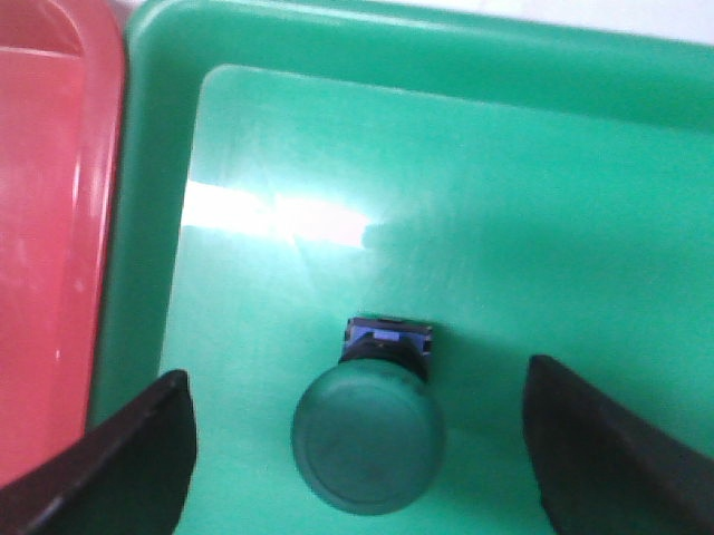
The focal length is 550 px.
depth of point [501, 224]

roughly 21 cm

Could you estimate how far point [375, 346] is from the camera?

roughly 18 cm

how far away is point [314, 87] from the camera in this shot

roughly 21 cm

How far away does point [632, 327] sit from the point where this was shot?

roughly 20 cm

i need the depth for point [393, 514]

roughly 21 cm

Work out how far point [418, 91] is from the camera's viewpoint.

roughly 21 cm

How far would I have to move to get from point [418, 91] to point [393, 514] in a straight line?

roughly 16 cm

